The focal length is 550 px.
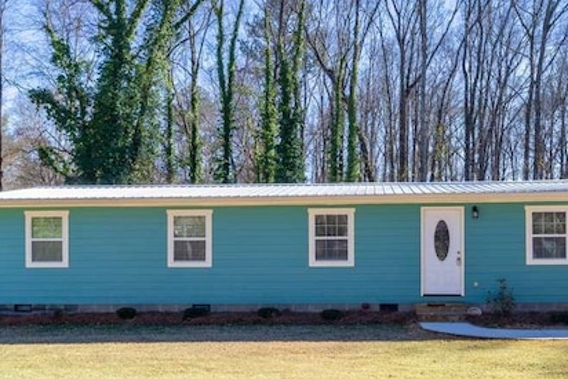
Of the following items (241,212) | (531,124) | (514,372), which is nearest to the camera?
(514,372)

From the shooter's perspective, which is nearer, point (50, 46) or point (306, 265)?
point (306, 265)

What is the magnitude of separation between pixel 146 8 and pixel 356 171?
1113cm

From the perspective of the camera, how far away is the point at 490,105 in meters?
27.4

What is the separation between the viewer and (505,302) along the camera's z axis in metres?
10.4

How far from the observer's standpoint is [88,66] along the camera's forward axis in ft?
76.2

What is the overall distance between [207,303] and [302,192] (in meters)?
3.08

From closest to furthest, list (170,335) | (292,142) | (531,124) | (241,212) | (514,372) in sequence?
1. (514,372)
2. (170,335)
3. (241,212)
4. (292,142)
5. (531,124)

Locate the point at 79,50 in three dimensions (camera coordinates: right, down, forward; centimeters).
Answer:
(-950, -645, 2699)

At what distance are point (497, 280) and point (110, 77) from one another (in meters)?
16.6

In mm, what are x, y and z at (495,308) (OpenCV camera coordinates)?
(4200, 2348, 10485)

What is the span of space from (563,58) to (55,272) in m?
26.9

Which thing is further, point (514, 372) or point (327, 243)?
point (327, 243)

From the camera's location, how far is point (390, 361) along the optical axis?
698cm

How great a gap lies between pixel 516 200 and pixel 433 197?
164 cm

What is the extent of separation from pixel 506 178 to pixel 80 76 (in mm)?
21766

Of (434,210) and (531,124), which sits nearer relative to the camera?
(434,210)

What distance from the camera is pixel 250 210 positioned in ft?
37.9

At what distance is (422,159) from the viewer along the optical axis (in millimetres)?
25395

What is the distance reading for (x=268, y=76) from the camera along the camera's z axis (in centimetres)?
2497

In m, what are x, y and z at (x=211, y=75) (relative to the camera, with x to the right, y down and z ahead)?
(-3.64, -5.80, 28.91)

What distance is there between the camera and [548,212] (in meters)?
10.7

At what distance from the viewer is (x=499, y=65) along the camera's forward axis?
26943 mm
